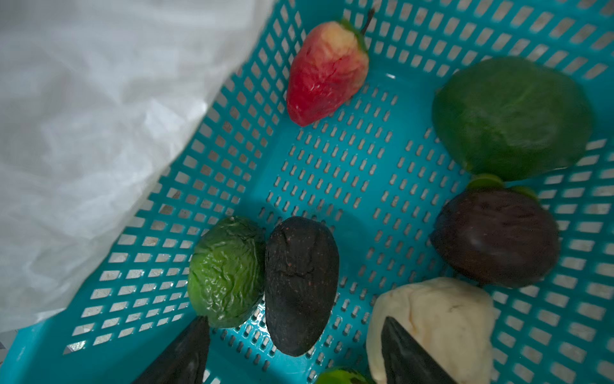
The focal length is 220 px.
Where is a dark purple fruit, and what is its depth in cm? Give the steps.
Pixel: (301, 260)
Endpoints: (265, 286), (336, 286)
Apparent size = 336 - 265 = 71 px
Physical size ~ 4.7 cm
Depth = focal length * physical size / apparent size = 220 * 4.7 / 71 = 14.6 cm
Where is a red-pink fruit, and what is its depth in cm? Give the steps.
Pixel: (329, 68)
Endpoints: (295, 58), (356, 92)
Apparent size = sqrt((356 - 295)**2 + (92 - 58)**2) = 70 px
Physical size ~ 5.2 cm
Depth = focal length * physical size / apparent size = 220 * 5.2 / 70 = 16.3 cm
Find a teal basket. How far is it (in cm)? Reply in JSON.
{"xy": [363, 171], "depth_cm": 18.6}
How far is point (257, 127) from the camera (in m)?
0.174
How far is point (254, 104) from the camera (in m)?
0.162
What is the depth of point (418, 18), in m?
0.147
